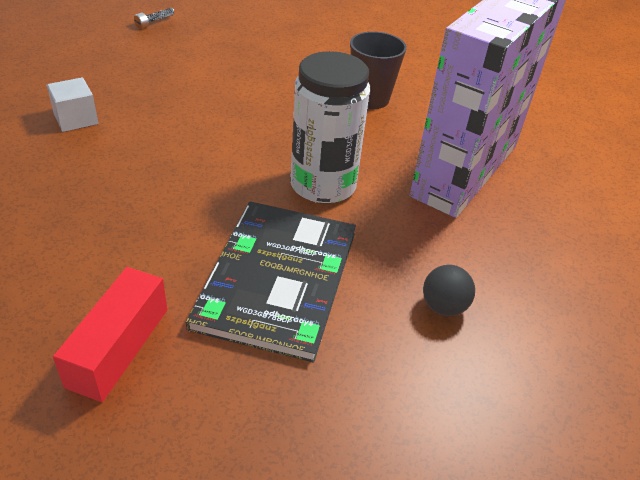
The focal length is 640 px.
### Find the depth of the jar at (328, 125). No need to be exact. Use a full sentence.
From the lens, the jar at (328, 125) is about 639 mm away.

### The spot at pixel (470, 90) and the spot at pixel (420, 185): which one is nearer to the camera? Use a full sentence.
Of the two, the spot at pixel (470, 90) and the spot at pixel (420, 185), the one nearest the camera is the spot at pixel (470, 90).

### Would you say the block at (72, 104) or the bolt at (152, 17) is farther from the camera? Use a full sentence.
Of the block at (72, 104) and the bolt at (152, 17), the one farther from the camera is the bolt.

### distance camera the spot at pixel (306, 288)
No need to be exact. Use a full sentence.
In this image, the depth of the spot at pixel (306, 288) is roughly 605 mm.

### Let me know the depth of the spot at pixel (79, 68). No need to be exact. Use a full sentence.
From the look of it, the spot at pixel (79, 68) is 890 mm from the camera.

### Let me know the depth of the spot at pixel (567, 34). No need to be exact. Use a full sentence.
In this image, the depth of the spot at pixel (567, 34) is roughly 1081 mm.

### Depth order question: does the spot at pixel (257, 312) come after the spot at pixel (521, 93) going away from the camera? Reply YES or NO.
NO.

